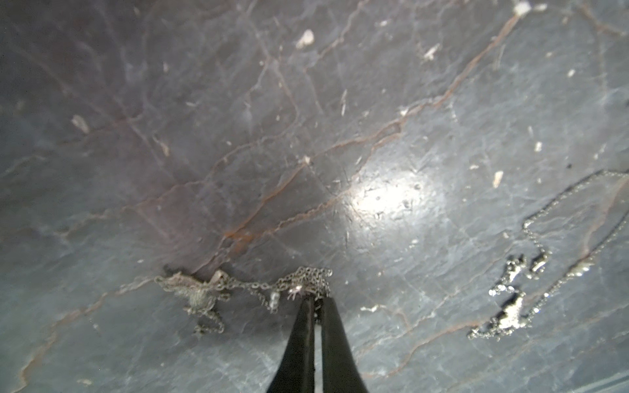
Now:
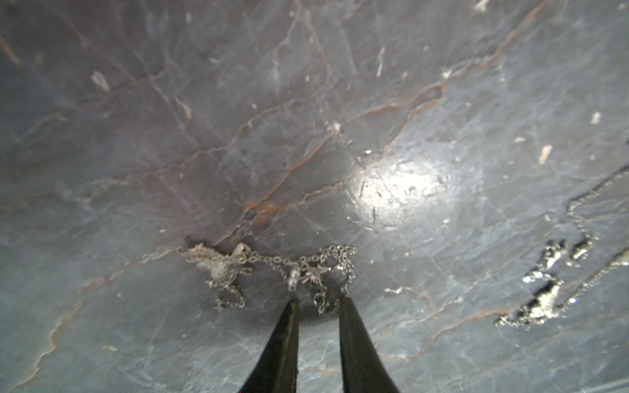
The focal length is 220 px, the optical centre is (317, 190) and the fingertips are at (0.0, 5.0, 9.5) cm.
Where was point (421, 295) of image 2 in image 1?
[395, 312]
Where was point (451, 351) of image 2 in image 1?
[429, 365]
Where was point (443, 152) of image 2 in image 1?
[406, 180]
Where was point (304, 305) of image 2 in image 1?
[283, 327]
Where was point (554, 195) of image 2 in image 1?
[510, 214]
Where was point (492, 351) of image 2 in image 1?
[467, 362]
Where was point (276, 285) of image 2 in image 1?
[255, 309]
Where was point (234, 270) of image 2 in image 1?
[212, 296]
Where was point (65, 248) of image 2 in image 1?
[40, 282]
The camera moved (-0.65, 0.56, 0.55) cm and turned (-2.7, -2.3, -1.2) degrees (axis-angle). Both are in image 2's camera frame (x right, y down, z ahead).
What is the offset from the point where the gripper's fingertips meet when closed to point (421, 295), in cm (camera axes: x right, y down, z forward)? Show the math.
Same point in image 1: (395, 312)
Lens distortion: small
Without the rotation = (395, 312) rotated by (2.7, 2.3, 1.2) degrees = (401, 302)
Shift in x = 401 - 421 = -20 px
Pixels from centre = 401 - 317 = 84 px
Depth = (focal length · move right - pixels from centre · move ahead) / shift = (220 · (-0.65) - 84 · 0.55) / (-20) = (-143 - 46.2) / (-20) = -189.2 / (-20) = 9.5 cm
Right of the camera ≈ 4.5 cm
Down from the camera ≈ 4.2 cm
Offset = (right, down, depth) - fingertips = (4.5, 4.2, 9.5) - (0.0, 5.0, 9.5) = (4.5, -0.8, 0.0) cm
Between the fingers? maybe
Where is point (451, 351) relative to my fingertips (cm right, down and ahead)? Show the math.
Same point in image 1: (429, 365)
Lens distortion: small
Without the rotation = (429, 365) rotated by (2.7, 2.3, 1.2) degrees = (433, 354)
Shift in x = 433 - 451 = -18 px
Pixels from centre = 433 - 317 = 116 px
Depth = (focal length · move right - pixels from centre · move ahead) / shift = (220 · (-0.65) - 116 · 0.55) / (-18) = (-143 - 63.8) / (-18) = -206.8 / (-18) = 11.5 cm
Right of the camera ≈ 7.0 cm
Down from the camera ≈ 7.9 cm
Offset = (right, down, depth) - fingertips = (7.0, 7.9, 11.5) - (0.0, 5.0, 9.5) = (7.0, 2.9, 2.0) cm
Between the fingers? no
